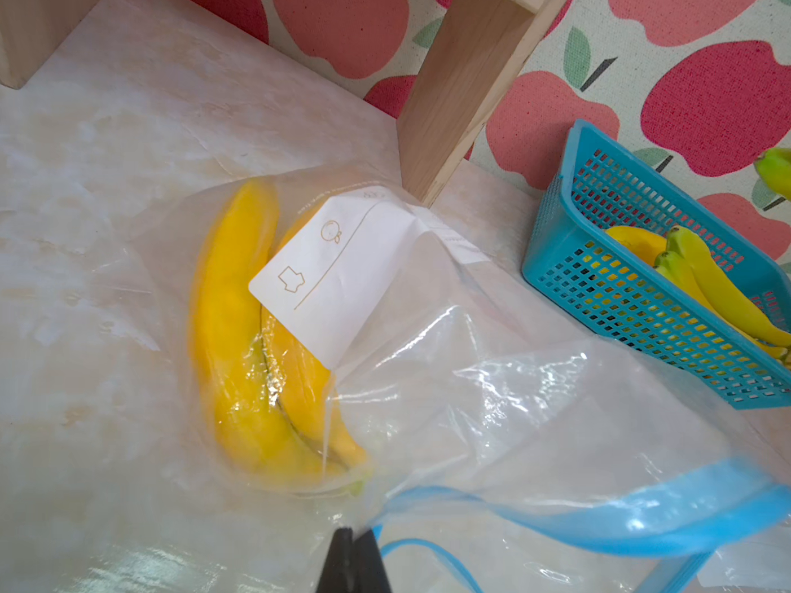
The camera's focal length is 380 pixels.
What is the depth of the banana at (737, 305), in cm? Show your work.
Actual span ≈ 15.5 cm
Edges: (669, 234), (777, 346)
Span in the image = sqrt((777 - 669)^2 + (346 - 234)^2) = 156 px
Distance = focal length * actual span / span in the image = 380 * 15.5 / 156 = 37.8 cm
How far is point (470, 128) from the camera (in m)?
0.342
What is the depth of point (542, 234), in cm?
43.7
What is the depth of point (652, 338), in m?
0.423
